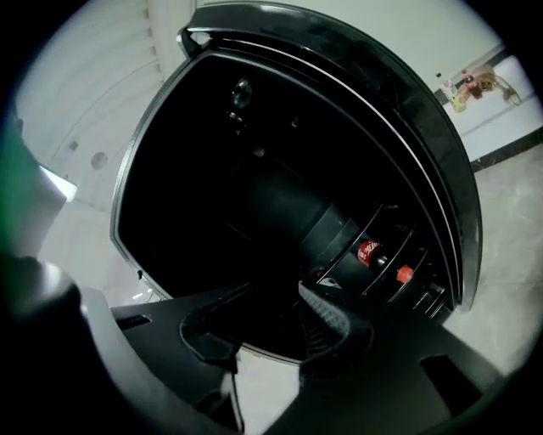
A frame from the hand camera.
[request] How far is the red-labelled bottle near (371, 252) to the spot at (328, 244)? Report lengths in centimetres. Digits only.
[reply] 18.0
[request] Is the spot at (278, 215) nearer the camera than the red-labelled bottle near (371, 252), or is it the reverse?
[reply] red-labelled bottle near (371, 252)
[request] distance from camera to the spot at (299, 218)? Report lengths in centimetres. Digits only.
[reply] 41.9
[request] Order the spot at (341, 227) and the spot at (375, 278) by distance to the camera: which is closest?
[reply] spot at (375, 278)
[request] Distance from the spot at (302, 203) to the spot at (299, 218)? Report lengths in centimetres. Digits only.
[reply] 5.2
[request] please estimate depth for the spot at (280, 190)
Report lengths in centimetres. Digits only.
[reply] 41.6
